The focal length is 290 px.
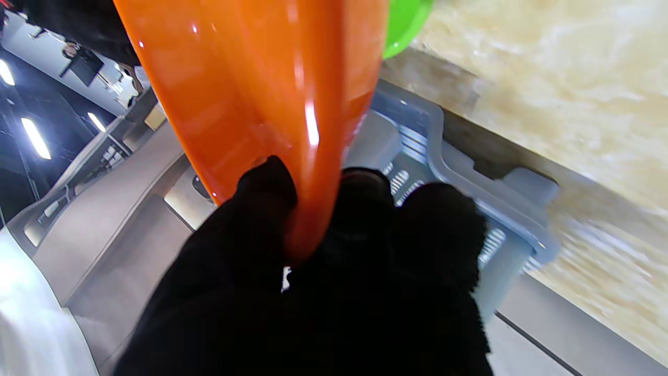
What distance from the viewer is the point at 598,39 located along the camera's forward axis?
5.89 inches

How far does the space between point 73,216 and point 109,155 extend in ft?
0.800

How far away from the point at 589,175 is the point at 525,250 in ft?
0.261

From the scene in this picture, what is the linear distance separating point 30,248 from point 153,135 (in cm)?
55.9

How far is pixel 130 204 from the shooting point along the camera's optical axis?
88.5 cm

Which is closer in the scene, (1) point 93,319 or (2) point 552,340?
(2) point 552,340

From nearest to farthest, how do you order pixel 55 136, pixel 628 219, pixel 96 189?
1. pixel 628 219
2. pixel 96 189
3. pixel 55 136

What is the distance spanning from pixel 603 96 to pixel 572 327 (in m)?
0.514

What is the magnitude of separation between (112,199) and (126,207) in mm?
67

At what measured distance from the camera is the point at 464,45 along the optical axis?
0.706 feet

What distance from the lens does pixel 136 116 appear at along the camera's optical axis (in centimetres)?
102.4

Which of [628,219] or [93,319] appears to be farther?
[93,319]

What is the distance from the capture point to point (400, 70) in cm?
29.8

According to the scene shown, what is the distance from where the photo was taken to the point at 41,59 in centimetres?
383.3

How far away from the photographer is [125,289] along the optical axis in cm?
83.4

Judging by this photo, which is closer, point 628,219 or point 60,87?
point 628,219

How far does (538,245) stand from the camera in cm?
24.1

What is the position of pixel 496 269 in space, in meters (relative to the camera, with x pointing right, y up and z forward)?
(0.158, -0.066, 0.251)

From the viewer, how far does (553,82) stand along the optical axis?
0.617 ft

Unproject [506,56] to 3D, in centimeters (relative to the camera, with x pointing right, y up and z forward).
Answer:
(13.2, 9.7, 19.7)

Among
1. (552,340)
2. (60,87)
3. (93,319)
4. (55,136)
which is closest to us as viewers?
(552,340)

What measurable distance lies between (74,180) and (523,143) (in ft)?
4.246

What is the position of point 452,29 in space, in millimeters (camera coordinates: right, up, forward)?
(100, 123, 211)
